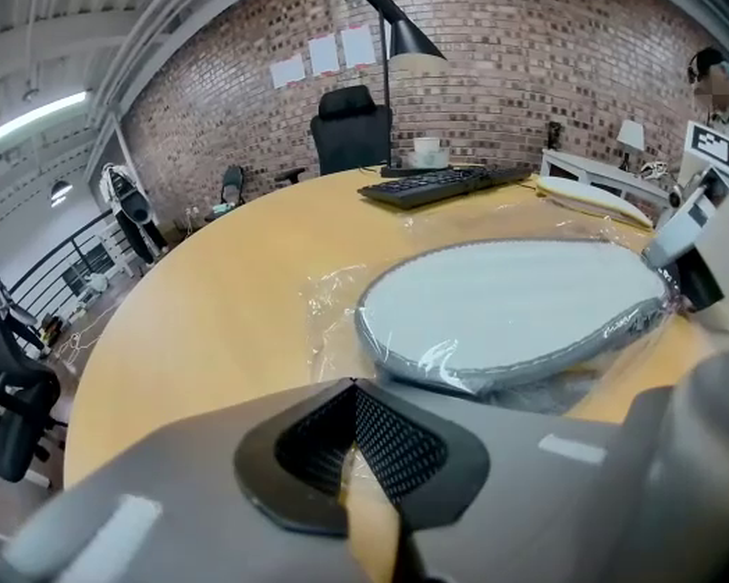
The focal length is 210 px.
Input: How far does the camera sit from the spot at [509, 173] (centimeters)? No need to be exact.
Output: 36
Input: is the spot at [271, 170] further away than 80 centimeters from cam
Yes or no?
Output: yes
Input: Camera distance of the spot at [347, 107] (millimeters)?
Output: 974
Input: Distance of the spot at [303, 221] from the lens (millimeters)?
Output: 317
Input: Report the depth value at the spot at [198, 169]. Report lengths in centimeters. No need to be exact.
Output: 190
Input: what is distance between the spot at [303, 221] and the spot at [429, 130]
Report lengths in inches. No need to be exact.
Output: 59
